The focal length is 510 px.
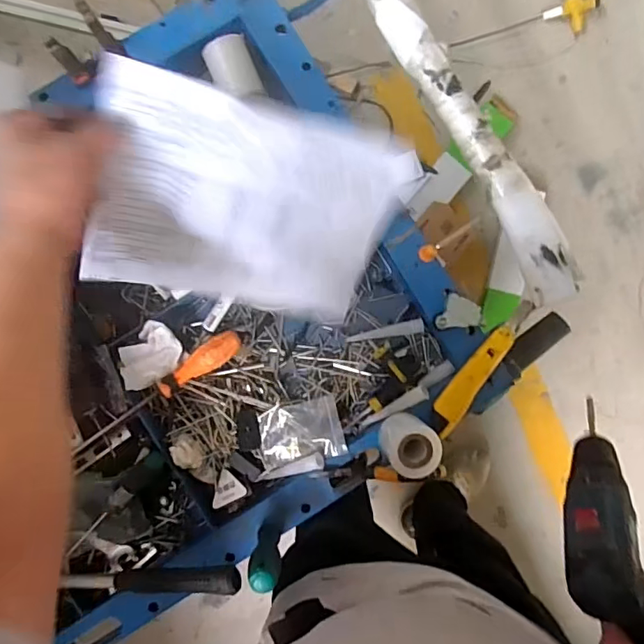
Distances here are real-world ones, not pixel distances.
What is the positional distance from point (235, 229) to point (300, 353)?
181mm

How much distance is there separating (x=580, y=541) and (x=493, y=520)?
1.148 metres

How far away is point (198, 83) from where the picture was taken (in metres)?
0.436

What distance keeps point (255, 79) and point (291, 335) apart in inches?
11.87

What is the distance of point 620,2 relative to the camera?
1405mm

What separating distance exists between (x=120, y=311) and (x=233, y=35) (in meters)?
0.347

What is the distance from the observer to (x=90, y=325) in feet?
1.960

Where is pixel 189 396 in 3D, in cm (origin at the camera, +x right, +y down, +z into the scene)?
(-15.9, 9.0, 61.7)

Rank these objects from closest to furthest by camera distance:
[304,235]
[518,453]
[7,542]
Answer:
[7,542] → [304,235] → [518,453]

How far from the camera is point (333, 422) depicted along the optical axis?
606 millimetres

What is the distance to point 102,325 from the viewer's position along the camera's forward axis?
0.617 meters

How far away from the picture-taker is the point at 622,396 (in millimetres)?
1409

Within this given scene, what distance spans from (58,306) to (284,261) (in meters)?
0.255

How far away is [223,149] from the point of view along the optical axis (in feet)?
1.544

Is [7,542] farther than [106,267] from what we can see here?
No

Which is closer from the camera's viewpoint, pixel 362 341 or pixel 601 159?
pixel 362 341

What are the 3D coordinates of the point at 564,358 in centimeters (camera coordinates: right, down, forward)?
(67.5, 10.2, 141.7)

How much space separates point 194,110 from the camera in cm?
44.5

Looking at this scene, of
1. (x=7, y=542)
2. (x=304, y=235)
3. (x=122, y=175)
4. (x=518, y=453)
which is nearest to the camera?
(x=7, y=542)

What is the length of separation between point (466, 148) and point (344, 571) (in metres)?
0.476

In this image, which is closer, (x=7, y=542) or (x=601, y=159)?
(x=7, y=542)

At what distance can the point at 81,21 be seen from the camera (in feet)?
4.387

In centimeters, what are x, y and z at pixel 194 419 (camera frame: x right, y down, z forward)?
(-15.1, 11.7, 61.4)
